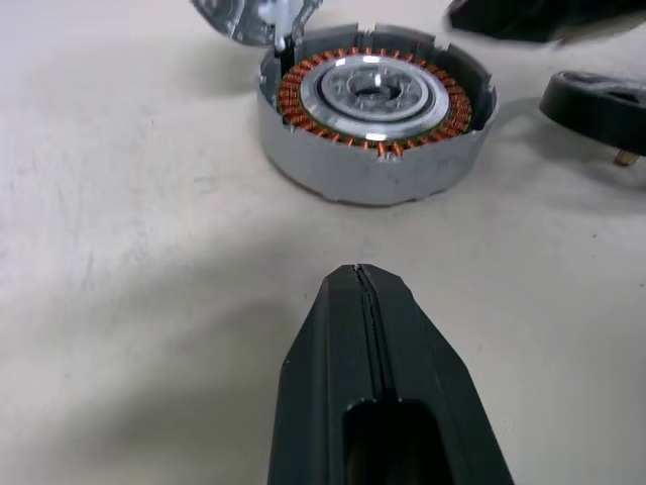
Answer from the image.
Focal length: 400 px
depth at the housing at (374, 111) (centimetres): 15
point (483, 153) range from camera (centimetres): 18
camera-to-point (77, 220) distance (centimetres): 14
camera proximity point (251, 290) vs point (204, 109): point (251, 290)
